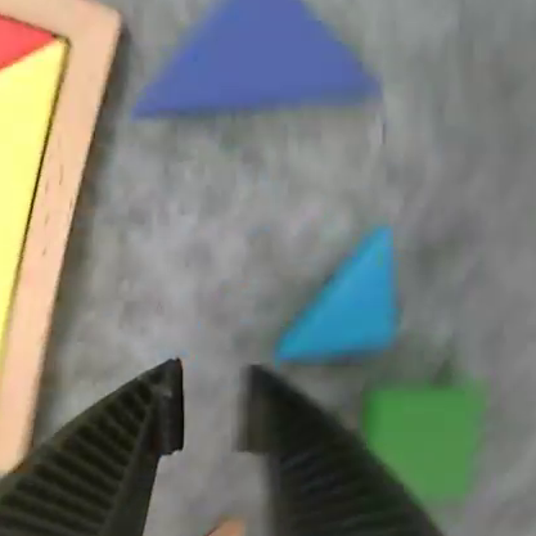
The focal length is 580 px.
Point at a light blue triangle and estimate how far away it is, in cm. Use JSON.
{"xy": [347, 307], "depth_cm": 16.0}
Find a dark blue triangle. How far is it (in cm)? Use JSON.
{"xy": [257, 57], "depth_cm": 14.1}
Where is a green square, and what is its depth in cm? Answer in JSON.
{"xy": [431, 440], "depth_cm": 17.2}
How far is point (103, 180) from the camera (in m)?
0.15
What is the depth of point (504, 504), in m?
0.19
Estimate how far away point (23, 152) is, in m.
0.14
